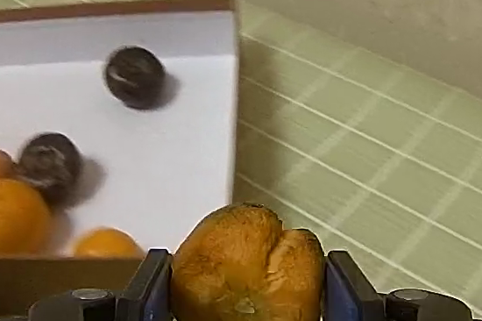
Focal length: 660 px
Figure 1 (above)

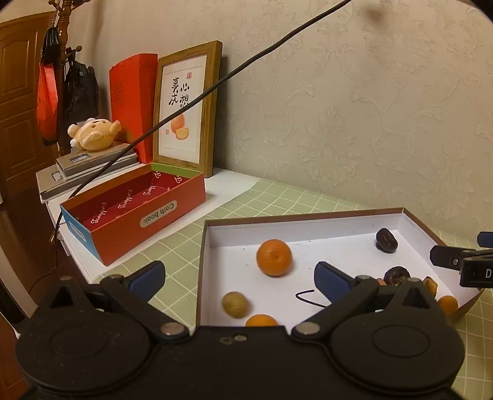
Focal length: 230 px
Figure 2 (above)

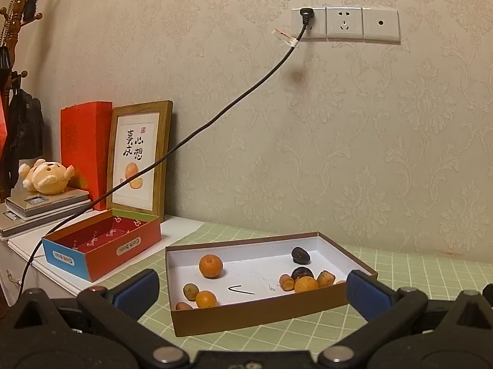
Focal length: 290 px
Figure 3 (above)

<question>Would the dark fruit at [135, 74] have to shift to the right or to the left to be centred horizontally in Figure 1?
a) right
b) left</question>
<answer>a)</answer>
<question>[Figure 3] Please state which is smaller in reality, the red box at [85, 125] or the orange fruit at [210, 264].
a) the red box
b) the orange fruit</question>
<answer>b)</answer>
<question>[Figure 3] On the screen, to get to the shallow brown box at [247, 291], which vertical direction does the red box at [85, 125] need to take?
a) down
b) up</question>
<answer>a)</answer>
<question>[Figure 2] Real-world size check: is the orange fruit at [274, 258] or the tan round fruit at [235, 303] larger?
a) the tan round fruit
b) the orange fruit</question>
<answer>b)</answer>
